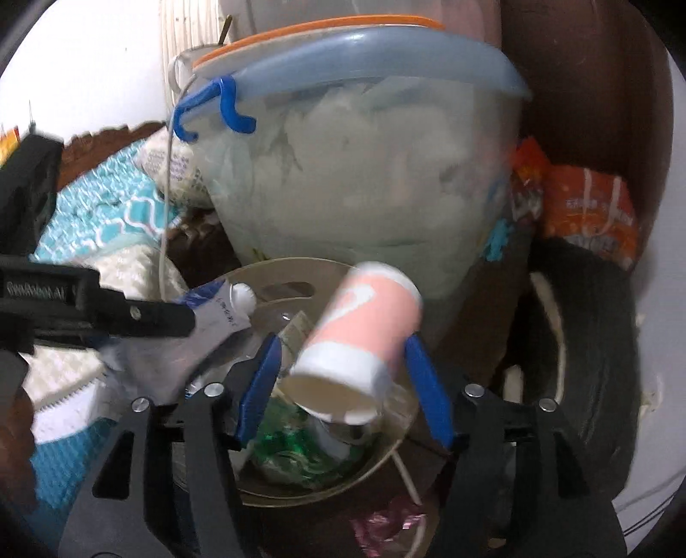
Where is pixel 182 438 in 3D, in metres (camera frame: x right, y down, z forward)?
(-0.051, 0.051, 0.061)

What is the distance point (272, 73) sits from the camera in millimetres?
137

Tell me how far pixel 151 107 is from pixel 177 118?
2.368 meters

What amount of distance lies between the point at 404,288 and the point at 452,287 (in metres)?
0.136

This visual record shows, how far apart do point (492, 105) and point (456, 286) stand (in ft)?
0.633

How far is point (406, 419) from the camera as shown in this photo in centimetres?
13.5

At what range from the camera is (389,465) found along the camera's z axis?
267mm

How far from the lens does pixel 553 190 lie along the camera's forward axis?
593 millimetres

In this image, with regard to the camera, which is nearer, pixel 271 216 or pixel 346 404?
pixel 346 404

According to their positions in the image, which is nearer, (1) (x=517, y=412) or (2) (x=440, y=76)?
(1) (x=517, y=412)

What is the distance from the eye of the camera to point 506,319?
0.419 meters

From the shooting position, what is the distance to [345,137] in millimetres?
166

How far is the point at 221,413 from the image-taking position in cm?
6.6

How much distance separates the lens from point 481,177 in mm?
177

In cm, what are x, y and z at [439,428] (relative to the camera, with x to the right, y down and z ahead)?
(3.1, 4.8, 7.0)

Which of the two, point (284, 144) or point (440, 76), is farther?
point (284, 144)

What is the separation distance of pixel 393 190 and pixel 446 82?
87 mm

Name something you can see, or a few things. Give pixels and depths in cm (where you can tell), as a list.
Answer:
- pink paper cup (360, 335): 11.9 cm
- orange snack bag (588, 215)
